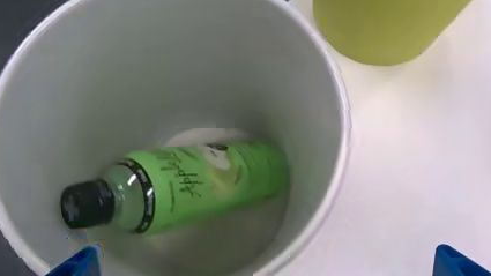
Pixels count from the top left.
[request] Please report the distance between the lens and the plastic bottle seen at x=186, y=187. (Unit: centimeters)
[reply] 37.1 cm.
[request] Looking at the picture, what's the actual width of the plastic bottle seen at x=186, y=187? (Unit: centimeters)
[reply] 6.7 cm.
